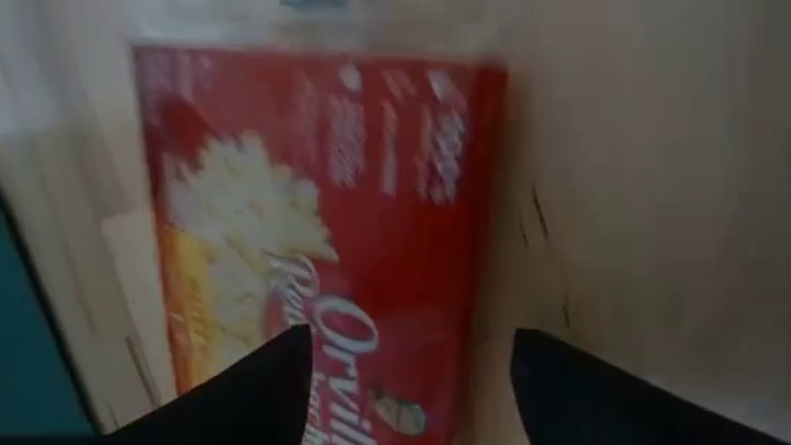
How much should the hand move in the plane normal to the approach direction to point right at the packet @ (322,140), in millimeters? left 22mm, up 46mm
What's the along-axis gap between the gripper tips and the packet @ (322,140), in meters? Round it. 0.01m
